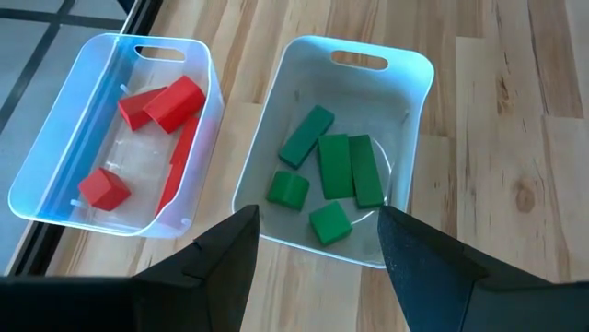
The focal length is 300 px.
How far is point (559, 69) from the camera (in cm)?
34.6
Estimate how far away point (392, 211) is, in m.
0.099
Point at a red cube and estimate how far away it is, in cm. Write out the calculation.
Location: (105, 192)
Opposite edges: (90, 173), (117, 205)
Span in the image = √((117 - 90)² + (205 - 173)²) = 42 px
Real span ≈ 4.1 cm
Distance from the camera = focal length × real span / span in the image = 300 × 4.1 / 42 = 29.3 cm
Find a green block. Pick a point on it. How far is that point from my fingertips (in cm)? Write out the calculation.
Where the fingertips would meet: at (324, 220), depth ≈ 11.0 cm
Green block: at (301, 142), depth ≈ 32.0 cm
Ahead = object depth - fingertip depth = 32.0 - 11.0 = 21.0 cm
Right of the fingertips ≈ -0.5 cm
Down from the fingertips ≈ -4.7 cm
Distance = √(ahead² + right² + down²) = √(21.0² + (-0.5)² + (-4.7)²) = 21.5 cm
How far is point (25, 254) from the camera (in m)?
0.300
